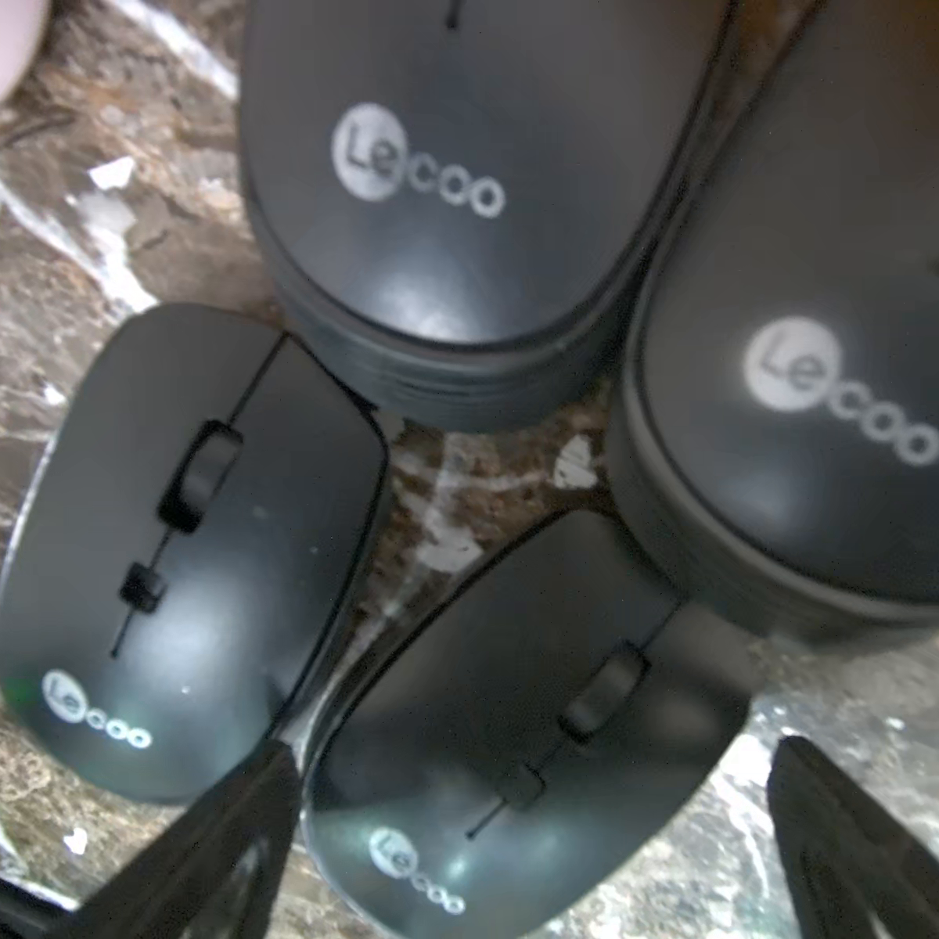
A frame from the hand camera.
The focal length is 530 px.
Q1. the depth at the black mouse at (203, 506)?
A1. 0.085 metres

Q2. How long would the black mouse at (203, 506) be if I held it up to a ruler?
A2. 0.085 metres

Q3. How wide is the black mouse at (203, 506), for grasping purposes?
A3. 0.054 metres

